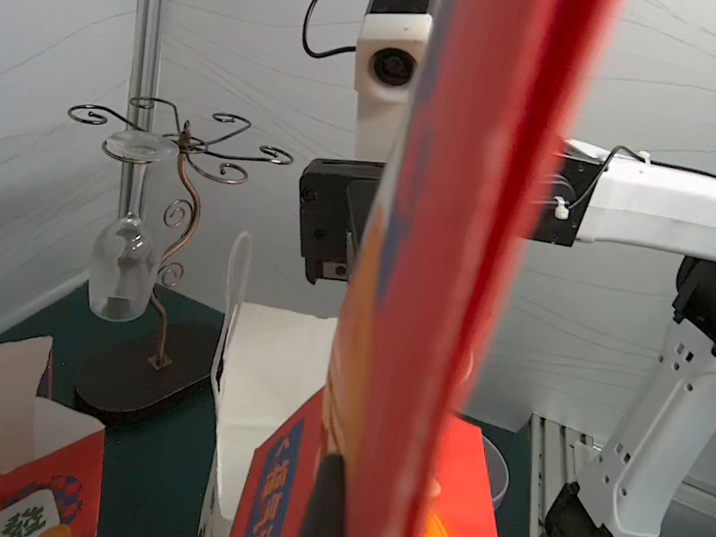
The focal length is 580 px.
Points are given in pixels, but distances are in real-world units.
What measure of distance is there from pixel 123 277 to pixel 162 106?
412mm

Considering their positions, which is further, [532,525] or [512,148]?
[532,525]

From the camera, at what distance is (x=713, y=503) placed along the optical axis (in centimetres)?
86.5

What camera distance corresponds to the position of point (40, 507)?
14.49 inches

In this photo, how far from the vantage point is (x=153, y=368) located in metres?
0.80

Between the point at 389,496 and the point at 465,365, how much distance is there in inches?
0.80

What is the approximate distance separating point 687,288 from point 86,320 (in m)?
0.78

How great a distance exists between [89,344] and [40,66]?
0.36m

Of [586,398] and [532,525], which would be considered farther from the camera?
[586,398]

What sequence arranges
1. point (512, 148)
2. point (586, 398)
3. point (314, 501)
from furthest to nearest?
point (586, 398)
point (314, 501)
point (512, 148)

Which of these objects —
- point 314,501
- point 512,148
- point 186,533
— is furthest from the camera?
point 186,533

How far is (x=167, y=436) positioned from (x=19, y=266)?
329 millimetres

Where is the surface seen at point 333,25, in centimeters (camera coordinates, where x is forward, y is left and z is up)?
(80.0, 3.5, 33.3)

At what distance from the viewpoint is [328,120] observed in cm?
85.4

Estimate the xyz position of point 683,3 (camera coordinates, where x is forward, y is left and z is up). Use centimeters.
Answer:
(66.1, -39.3, 29.9)

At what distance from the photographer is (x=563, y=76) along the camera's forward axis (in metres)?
0.05

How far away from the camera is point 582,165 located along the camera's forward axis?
34.5cm

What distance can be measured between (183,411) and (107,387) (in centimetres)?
9.7

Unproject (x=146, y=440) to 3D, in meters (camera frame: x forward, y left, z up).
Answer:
(0.724, 0.251, -0.182)

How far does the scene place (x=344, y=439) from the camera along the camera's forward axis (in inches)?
3.96

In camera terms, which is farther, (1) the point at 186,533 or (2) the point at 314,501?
(1) the point at 186,533

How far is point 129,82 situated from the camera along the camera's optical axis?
89.9 cm

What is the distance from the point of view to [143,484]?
0.68 meters
